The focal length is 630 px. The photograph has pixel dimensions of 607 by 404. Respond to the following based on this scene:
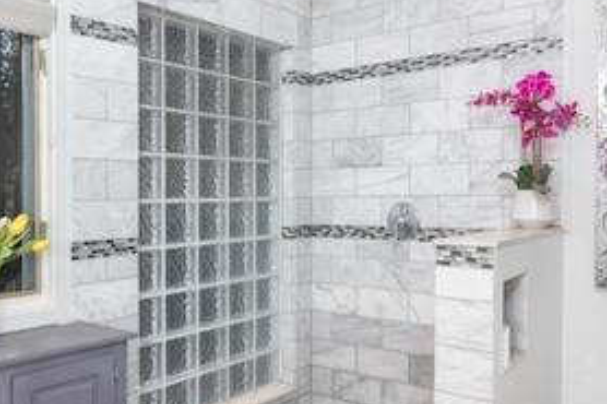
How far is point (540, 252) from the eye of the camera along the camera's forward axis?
2.69 metres

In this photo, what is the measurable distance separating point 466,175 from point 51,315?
82.8 inches

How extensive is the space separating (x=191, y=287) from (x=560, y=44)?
2.09 metres

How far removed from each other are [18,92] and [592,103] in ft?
8.06

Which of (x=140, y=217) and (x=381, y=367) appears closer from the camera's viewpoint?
(x=140, y=217)

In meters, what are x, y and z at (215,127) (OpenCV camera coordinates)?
(-0.48, -0.38, 3.37)

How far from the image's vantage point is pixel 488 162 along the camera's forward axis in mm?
3226

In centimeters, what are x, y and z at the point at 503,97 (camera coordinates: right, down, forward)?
(90, -46, 299)

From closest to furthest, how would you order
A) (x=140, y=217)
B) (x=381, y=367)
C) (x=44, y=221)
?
(x=44, y=221) → (x=140, y=217) → (x=381, y=367)

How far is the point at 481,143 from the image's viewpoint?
325 centimetres

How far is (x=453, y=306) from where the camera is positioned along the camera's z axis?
2261 millimetres

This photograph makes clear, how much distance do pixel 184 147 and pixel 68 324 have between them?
3.66ft

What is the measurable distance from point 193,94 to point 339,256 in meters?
1.26

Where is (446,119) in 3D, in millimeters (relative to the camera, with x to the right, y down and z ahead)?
(726, -415, 3372)

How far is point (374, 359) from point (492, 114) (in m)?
1.46

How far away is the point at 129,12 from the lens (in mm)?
2816

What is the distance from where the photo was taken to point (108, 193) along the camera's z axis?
2.67 m

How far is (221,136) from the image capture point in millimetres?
3399

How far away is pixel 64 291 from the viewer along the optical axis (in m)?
2.48

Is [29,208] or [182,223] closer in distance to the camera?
[29,208]

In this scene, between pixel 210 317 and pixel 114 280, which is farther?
pixel 210 317

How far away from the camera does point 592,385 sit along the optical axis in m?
2.90

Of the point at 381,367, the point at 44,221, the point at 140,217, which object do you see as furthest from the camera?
the point at 381,367
